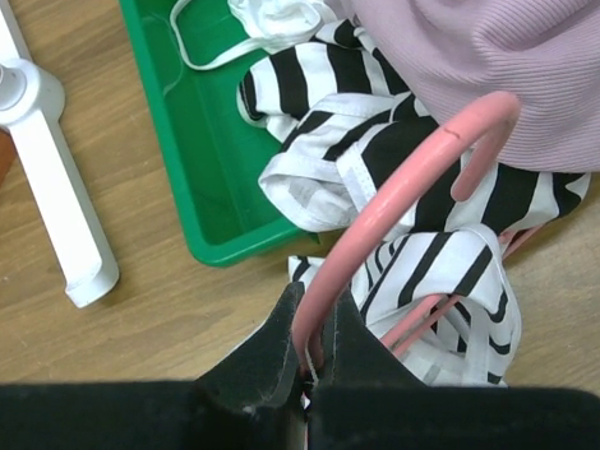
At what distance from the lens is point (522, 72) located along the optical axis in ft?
0.547

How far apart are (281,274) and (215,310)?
52 millimetres

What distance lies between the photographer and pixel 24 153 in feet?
1.288

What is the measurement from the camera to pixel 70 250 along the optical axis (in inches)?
14.21

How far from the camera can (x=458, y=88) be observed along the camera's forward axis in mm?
184

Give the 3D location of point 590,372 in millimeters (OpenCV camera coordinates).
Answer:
(164, 84, 267)

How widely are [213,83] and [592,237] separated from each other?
0.280m

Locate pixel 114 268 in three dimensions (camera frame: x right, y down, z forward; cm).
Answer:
(-13.0, 3.1, 36.2)

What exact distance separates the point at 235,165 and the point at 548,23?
9.23 inches

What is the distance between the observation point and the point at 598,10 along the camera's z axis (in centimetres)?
17.1

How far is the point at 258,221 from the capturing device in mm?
344

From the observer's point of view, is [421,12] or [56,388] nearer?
[56,388]

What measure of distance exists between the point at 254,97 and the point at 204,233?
0.315 ft

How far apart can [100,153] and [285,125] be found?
169 mm

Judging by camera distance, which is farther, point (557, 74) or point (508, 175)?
point (508, 175)

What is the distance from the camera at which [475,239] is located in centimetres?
19.1

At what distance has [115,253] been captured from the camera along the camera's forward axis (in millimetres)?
376

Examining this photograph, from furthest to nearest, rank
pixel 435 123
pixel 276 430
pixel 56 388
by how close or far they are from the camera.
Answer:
1. pixel 435 123
2. pixel 276 430
3. pixel 56 388

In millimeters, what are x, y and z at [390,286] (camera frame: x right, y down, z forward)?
(36, 24, 196)

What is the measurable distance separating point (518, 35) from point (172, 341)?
0.922 feet

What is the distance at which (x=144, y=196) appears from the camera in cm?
37.9

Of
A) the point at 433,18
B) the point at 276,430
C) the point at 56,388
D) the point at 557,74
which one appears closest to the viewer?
the point at 56,388
